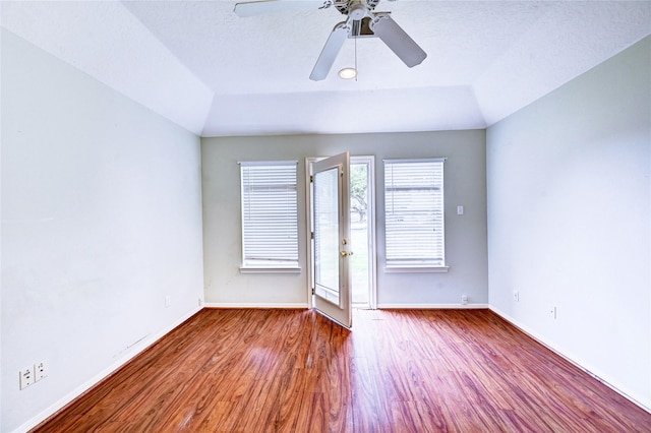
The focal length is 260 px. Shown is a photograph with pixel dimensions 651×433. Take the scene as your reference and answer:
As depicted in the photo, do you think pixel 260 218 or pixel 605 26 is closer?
pixel 605 26

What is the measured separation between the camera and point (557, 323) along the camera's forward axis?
91.9 inches

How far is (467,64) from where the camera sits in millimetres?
2443

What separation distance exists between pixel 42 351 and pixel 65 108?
1.62 metres

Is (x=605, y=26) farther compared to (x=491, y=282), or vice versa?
(x=491, y=282)

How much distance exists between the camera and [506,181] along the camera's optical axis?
9.85 ft

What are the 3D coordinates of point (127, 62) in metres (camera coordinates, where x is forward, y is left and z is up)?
(2.05, 1.58, 1.23)

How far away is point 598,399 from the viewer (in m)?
1.76

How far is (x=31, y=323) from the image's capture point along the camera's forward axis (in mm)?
1572

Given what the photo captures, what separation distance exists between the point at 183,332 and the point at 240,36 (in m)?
2.94

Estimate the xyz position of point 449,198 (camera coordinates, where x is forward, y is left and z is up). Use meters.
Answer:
(3.38, -1.62, 0.23)

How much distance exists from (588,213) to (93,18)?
3842mm

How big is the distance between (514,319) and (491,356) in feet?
2.81

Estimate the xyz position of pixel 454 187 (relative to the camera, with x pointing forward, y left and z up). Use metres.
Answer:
(3.37, -1.68, 0.38)

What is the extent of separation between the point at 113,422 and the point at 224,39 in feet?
9.18

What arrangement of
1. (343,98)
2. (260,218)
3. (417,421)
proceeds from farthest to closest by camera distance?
(260,218), (343,98), (417,421)

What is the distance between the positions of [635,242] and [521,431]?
1.45m

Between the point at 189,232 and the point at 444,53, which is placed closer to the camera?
the point at 444,53

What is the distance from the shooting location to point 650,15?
5.11 feet

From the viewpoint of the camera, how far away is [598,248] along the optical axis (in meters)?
1.97

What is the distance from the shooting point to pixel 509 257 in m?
2.98

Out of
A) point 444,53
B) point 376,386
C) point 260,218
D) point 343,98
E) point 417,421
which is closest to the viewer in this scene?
point 417,421

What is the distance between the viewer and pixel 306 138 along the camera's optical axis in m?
3.48
